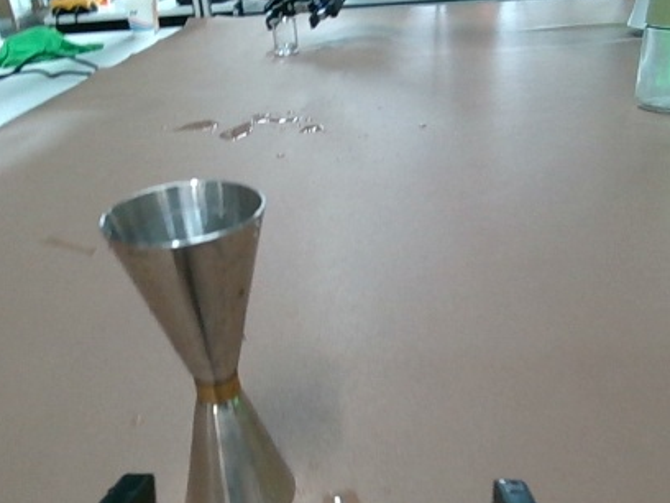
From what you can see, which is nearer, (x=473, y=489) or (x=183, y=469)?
(x=473, y=489)

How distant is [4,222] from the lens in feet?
1.695

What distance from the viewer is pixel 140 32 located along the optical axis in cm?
165.7

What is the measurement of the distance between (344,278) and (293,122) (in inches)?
14.99

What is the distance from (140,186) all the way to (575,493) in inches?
17.99

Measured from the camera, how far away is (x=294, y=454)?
258 mm

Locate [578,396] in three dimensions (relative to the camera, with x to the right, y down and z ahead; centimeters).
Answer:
(10.7, 6.4, 27.3)

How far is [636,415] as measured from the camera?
0.849ft

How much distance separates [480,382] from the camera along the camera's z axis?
28.9 centimetres

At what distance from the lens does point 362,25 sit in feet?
4.837

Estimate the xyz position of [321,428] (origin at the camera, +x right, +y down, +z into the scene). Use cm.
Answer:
(-0.6, 7.5, 27.0)

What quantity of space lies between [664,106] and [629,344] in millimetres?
458

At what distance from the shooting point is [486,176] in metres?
0.528

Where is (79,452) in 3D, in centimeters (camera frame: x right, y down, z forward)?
(-10.8, 8.5, 27.0)

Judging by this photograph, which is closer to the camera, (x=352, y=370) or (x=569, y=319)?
(x=352, y=370)

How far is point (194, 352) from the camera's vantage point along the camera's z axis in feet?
0.652

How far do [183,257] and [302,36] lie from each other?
1.259 meters

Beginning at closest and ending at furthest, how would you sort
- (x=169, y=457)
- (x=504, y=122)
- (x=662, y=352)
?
(x=169, y=457) → (x=662, y=352) → (x=504, y=122)

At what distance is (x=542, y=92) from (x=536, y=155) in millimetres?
243

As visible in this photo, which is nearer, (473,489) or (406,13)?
(473,489)

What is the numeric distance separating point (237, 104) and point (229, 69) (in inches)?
10.24

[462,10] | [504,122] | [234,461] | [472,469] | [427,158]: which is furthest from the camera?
[462,10]

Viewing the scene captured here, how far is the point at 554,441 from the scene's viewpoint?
250 millimetres
